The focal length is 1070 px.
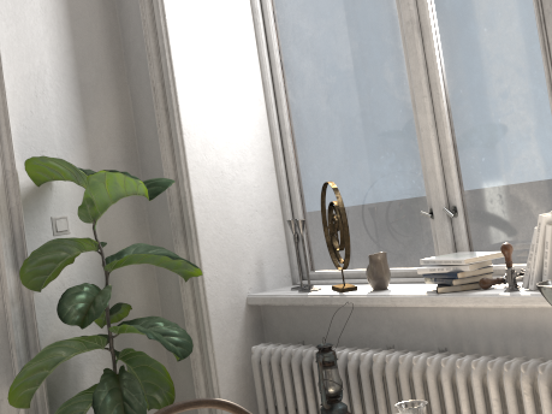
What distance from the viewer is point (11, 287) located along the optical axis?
167 inches

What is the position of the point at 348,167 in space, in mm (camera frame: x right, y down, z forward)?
(291, -161, 4393)

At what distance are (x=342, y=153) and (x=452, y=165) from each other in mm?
594

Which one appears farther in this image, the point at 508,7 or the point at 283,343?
the point at 283,343

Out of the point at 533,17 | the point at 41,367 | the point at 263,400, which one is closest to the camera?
the point at 533,17

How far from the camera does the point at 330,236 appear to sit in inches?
169

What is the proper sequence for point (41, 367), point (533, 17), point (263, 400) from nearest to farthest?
point (533, 17) → point (41, 367) → point (263, 400)

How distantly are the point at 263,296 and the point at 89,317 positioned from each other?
0.87 m

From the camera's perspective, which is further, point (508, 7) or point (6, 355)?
point (6, 355)

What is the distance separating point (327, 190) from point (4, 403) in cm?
158

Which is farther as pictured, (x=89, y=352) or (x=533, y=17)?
(x=89, y=352)

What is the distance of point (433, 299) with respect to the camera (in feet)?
12.2

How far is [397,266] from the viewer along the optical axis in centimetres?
425

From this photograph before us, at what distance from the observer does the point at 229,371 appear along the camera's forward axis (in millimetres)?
4445

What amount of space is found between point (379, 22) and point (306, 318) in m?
1.21

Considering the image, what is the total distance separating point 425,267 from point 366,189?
641mm

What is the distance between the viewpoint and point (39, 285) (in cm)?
419

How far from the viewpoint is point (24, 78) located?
14.3ft

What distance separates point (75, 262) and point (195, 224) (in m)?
0.54

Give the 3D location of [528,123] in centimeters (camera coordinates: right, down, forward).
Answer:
(85, -28, 369)

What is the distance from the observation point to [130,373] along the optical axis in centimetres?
398

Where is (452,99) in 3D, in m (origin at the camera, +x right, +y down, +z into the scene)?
(0.64, -0.39, 3.92)

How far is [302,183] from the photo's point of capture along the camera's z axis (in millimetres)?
4627
